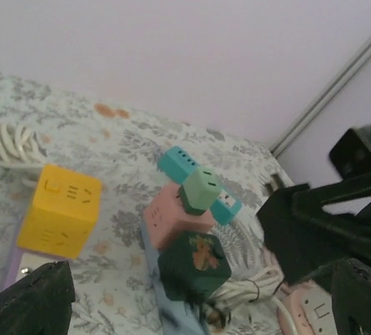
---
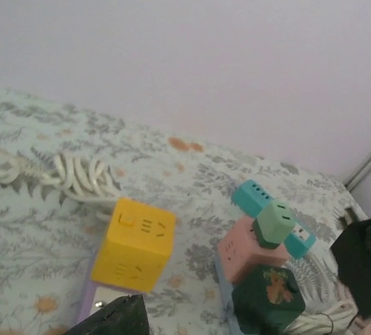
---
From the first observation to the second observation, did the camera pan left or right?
left
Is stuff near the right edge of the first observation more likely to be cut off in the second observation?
yes
